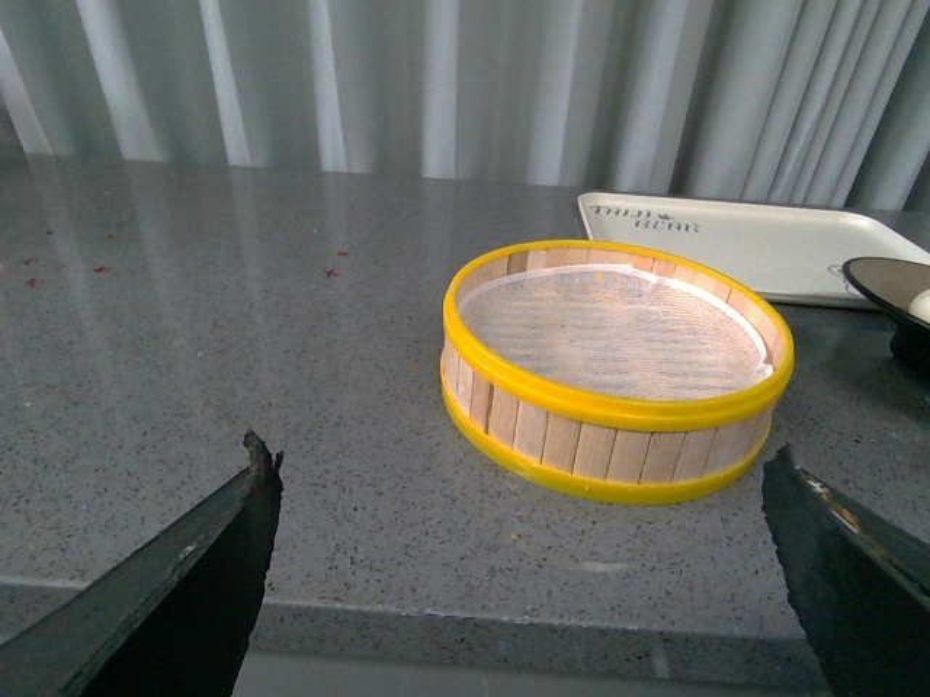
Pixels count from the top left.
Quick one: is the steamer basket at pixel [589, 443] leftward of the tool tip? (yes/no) No.
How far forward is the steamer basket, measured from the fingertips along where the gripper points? The steamer basket is 15.8 centimeters ahead.
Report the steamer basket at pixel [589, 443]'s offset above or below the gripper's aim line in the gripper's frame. It's 11.8 centimeters down.
